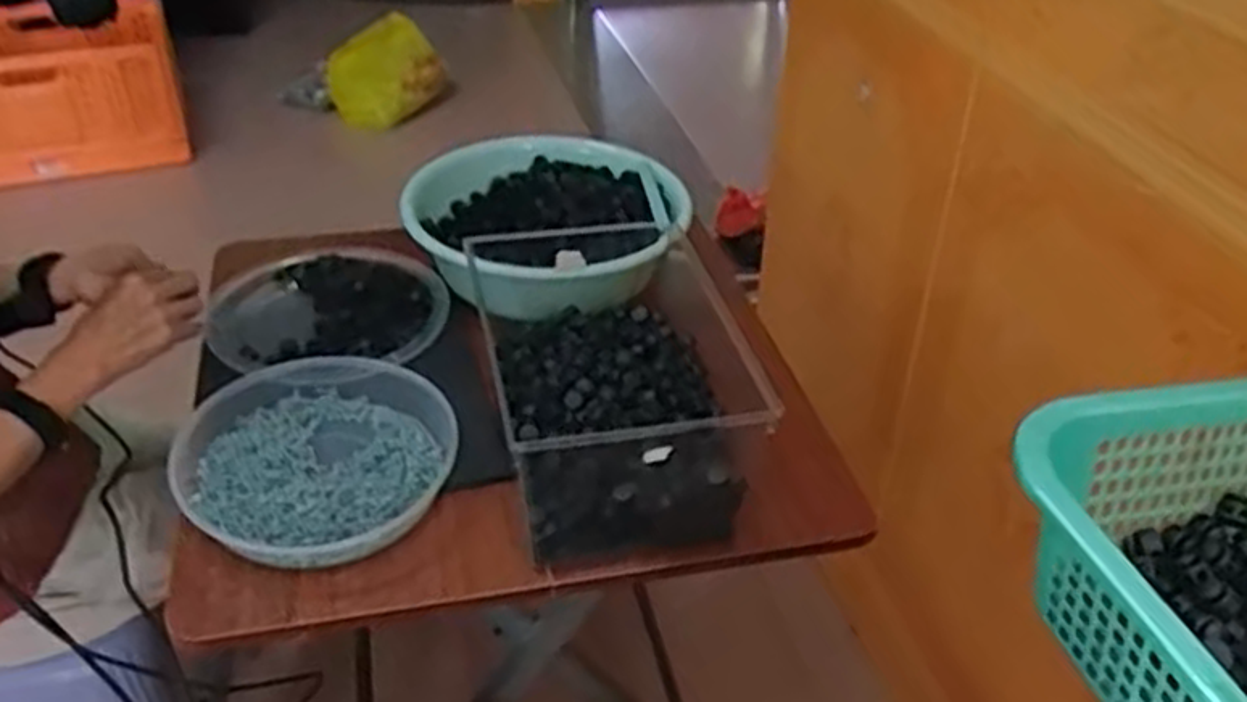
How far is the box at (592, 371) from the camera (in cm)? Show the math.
Opposite edges: (679, 234), (679, 551)
Physical size ≈ 27.4 cm
Apparent size = 551 - 234 = 317 px
Focal length ≈ 1060 px
Depth = focal length · physical size / apparent size = 1060 · 27.4 / 317 = 91.6 cm
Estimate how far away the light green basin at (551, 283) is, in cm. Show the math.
Opposite edges: (414, 241), (691, 197)
Physical size ≈ 30.1 cm
Apparent size = √((691 - 414)² + (241 - 197)²) = 280 px
Depth = focal length · physical size / apparent size = 1060 · 30.1 / 280 = 114.0 cm
